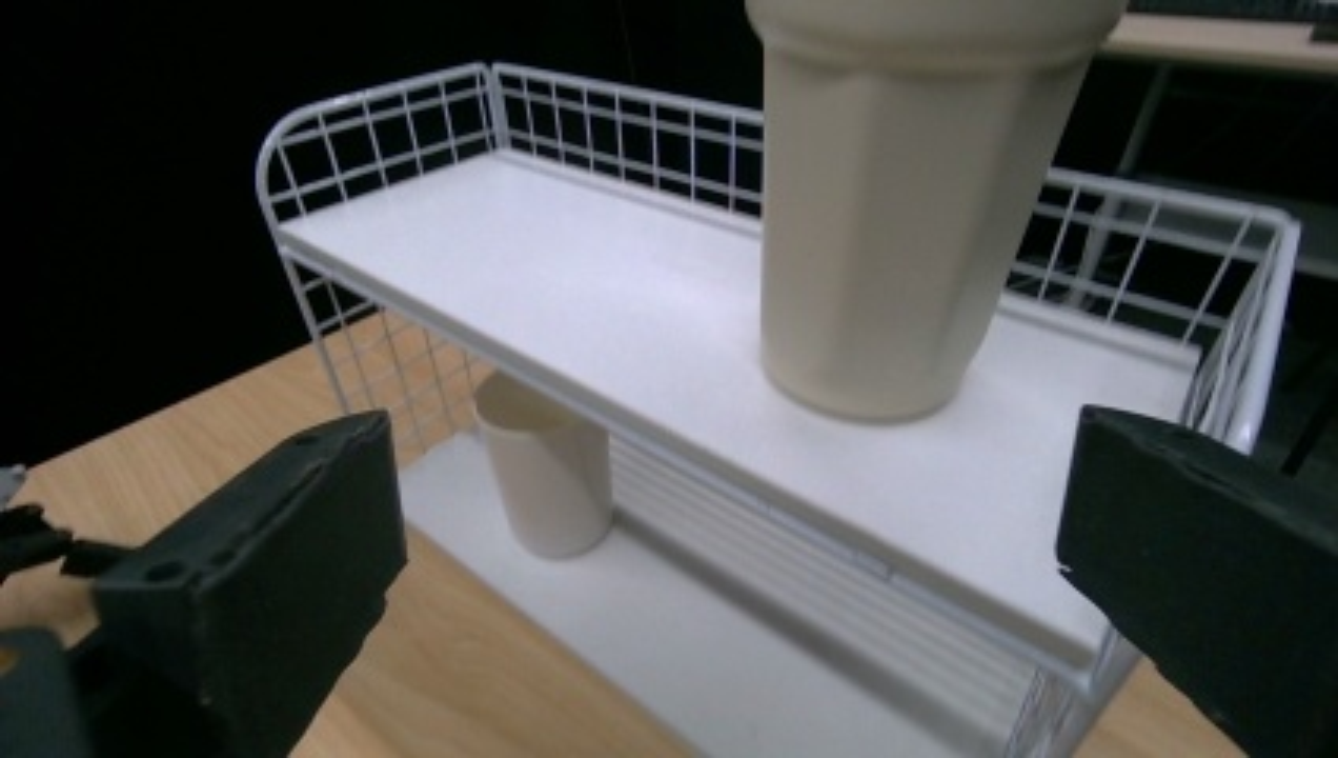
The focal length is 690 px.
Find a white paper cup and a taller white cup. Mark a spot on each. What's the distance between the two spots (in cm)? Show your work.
White paper cup: at (544, 446), depth ≈ 34.6 cm
Taller white cup: at (923, 86), depth ≈ 16.6 cm
Gap in the image plane ≈ 16.3 cm
Depth gap = 34.6 − 16.6 = 18.0 cm
Distance = √(gap in the image plane² + depth gap²) = √(16.3² + 18.0²) = 24.3 cm
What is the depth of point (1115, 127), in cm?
181.4
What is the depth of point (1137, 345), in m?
0.270
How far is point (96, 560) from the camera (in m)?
0.406
